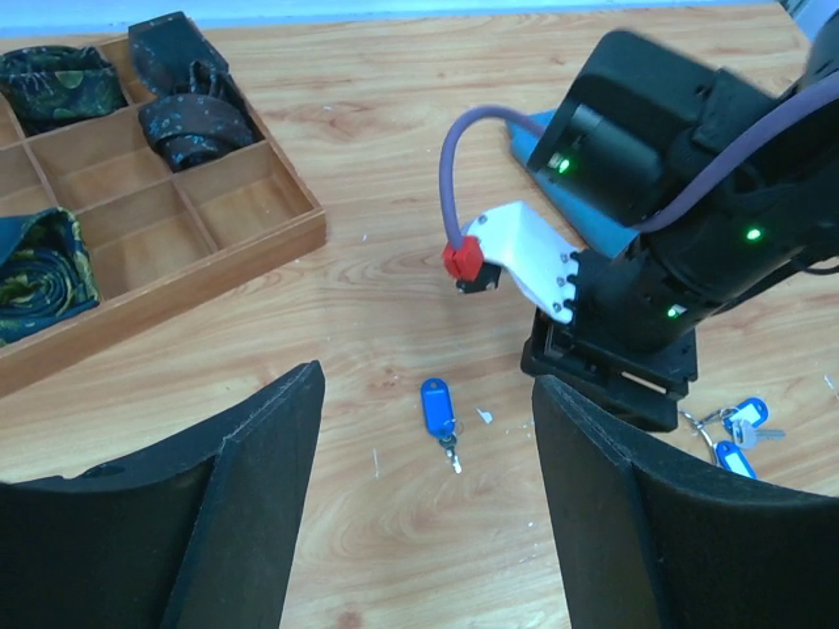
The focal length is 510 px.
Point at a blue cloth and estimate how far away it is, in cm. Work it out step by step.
Pixel: (47, 287)
Endpoints: (29, 215), (51, 324)
Size in the image = sqrt((51 - 29)^2 + (324 - 215)^2) = 111 px
Real size: about 7.4 cm
Distance from the camera = focal length * real size / size in the image = 510 * 7.4 / 111 = 34.0 cm
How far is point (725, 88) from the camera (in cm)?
20.7
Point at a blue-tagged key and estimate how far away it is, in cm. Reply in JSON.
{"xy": [438, 409], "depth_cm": 40.0}
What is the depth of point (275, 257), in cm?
42.7
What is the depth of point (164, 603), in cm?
6.8
